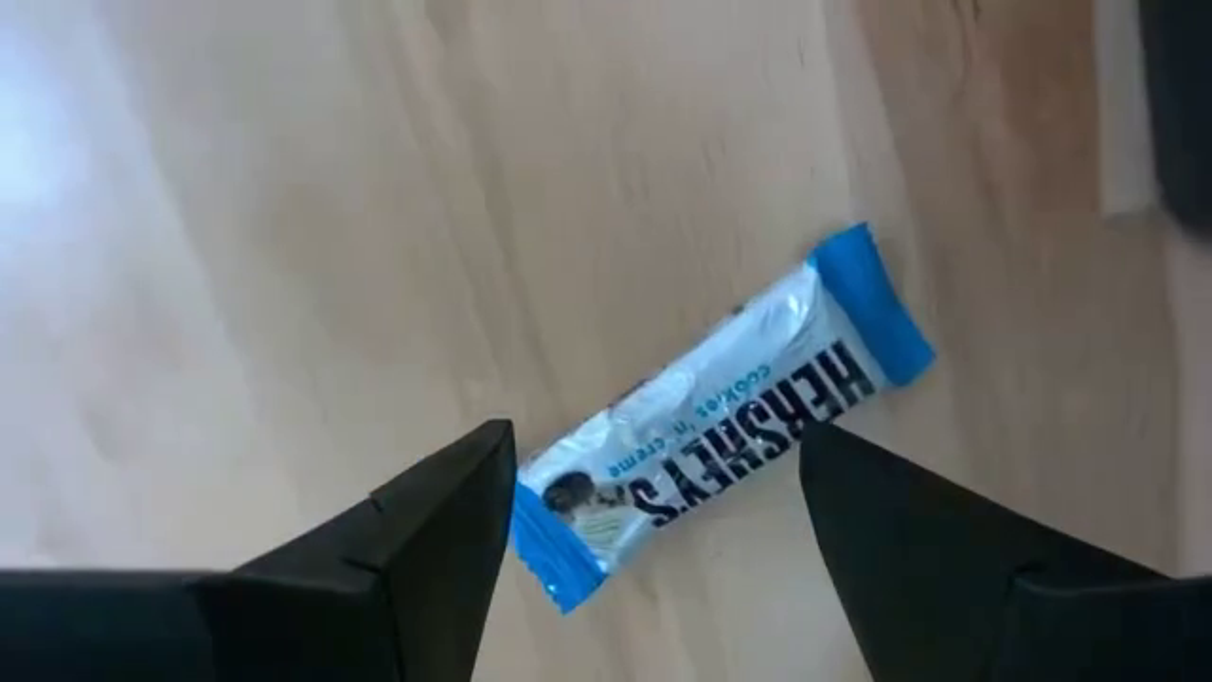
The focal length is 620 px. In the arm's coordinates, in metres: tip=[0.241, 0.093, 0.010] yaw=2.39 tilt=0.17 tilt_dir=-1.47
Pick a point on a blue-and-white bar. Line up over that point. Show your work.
Blue-and-white bar: at (722, 415)
Spot straight below the gripper: (669, 428)
Gap right in the picture ≈ 0.009 m
Gap up in the picture ≈ 0.003 m
Picture right, in the arm's axes = (cos(yaw), sin(yaw)) = (cos(2.39), sin(2.39)) = (-0.731, 0.683)
Picture up, in the arm's axes = (-sin(yaw), cos(yaw)) = (-0.683, -0.731)
Move = gap right × picture right + gap up × picture up = 0.009 × (-0.731, 0.683) + 0.003 × (-0.683, -0.731) = (-0.009, 0.004) m
Goal = tip + move = (0.241, 0.093) + (-0.009, 0.004) = (0.232, 0.097) m
Length of the move = √((-0.009)² + 0.004²) = 0.010 m
Lined up already (within 0.02 m)? 0.010 < 0.02, so yes
